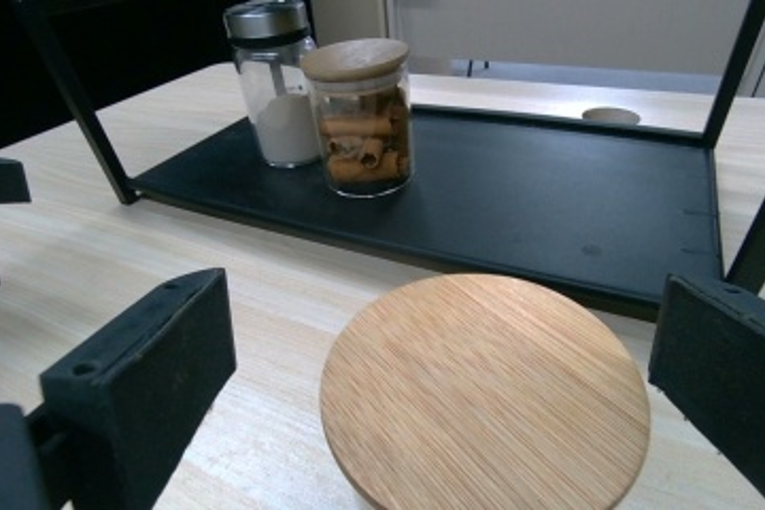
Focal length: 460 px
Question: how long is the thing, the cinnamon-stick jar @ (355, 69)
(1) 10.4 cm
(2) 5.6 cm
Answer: 1

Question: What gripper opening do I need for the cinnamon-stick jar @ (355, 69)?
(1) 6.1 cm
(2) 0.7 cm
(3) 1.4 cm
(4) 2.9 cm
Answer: 1

